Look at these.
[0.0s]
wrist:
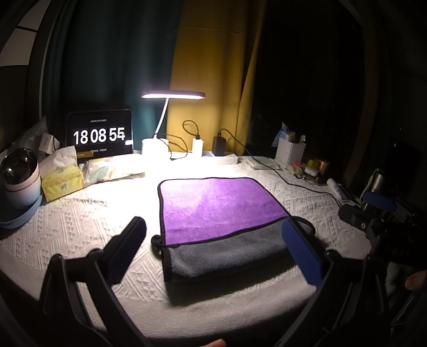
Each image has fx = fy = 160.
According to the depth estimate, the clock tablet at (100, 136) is 44.4 cm from the camera.
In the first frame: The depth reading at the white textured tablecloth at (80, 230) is 21.9 cm.
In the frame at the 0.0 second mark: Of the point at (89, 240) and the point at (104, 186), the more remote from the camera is the point at (104, 186).
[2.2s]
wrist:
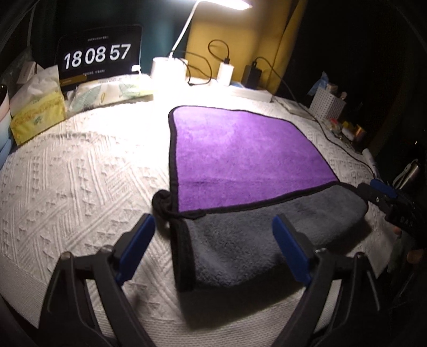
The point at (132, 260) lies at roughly 7.1 cm from the camera.
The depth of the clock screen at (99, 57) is 25.7 cm.
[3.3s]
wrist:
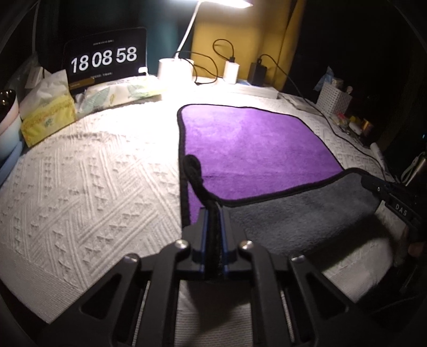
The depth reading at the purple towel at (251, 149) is 23.1 cm.
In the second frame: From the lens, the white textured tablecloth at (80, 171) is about 14.7 cm away.
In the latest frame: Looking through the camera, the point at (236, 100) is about 36.6 cm away.
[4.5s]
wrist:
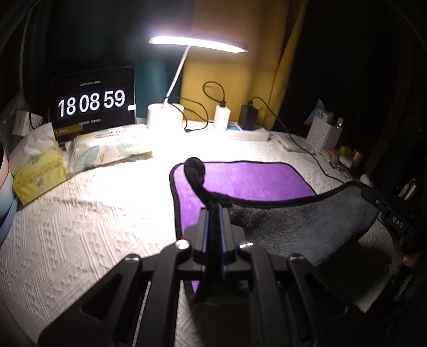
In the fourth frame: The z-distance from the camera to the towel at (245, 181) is 30.9 cm.
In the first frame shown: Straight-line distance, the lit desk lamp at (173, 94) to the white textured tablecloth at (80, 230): 34.8 cm.
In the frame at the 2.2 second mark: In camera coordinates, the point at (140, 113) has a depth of 25.1 cm.
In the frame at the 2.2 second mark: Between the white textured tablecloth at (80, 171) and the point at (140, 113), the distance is 14.7 cm.
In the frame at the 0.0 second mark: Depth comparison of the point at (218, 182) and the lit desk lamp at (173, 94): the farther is the point at (218, 182).
